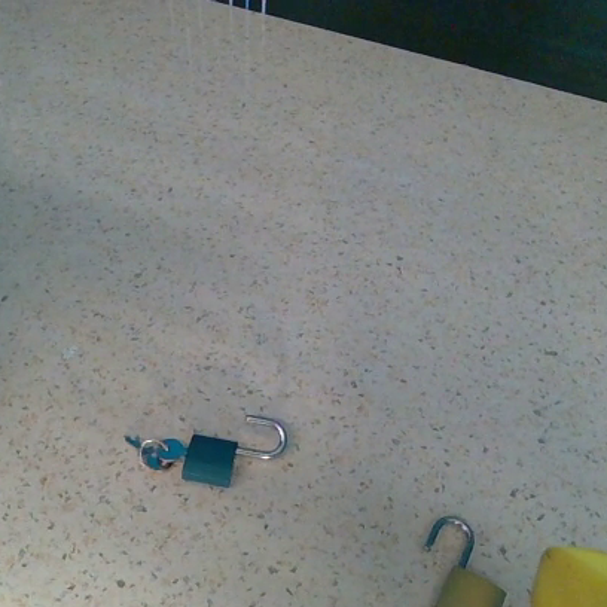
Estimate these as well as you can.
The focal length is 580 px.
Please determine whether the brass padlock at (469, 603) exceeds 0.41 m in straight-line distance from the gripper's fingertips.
no
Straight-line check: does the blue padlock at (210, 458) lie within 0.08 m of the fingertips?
no
